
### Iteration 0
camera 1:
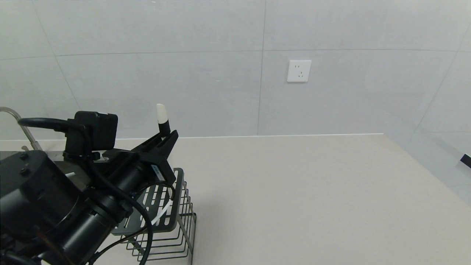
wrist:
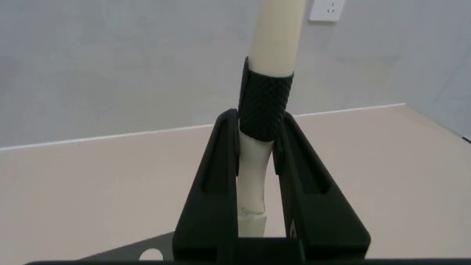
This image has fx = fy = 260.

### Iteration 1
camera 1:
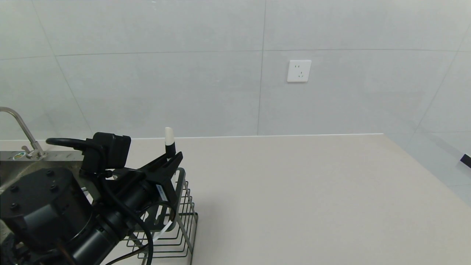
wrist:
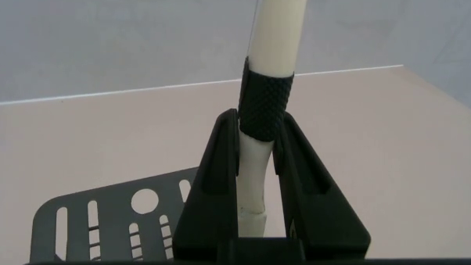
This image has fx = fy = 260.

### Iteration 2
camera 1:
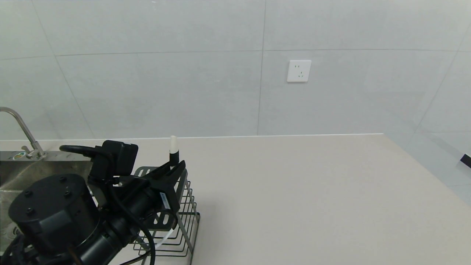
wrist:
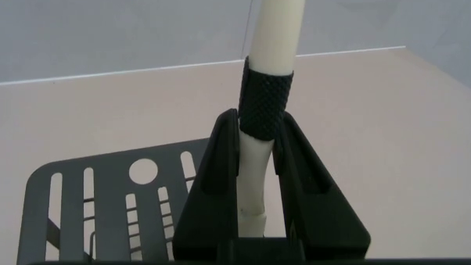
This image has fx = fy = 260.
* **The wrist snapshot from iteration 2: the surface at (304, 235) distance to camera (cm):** 6.5
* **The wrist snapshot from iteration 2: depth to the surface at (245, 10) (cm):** 51.0
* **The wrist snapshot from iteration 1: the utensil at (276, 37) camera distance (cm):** 8.0
